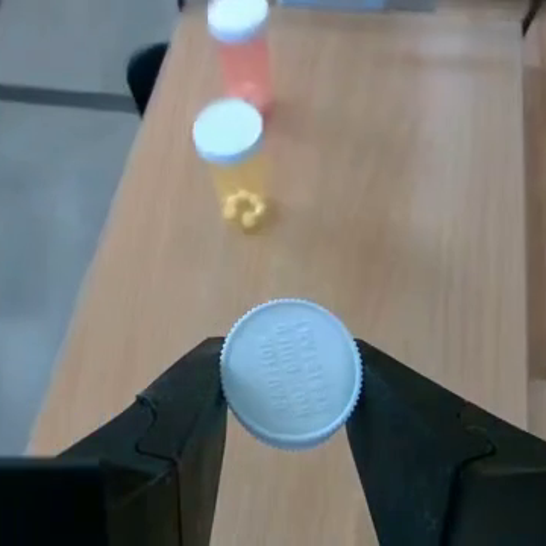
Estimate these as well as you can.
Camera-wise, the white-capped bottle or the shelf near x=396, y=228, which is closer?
Going with the white-capped bottle.

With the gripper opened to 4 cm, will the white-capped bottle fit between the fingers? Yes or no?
yes

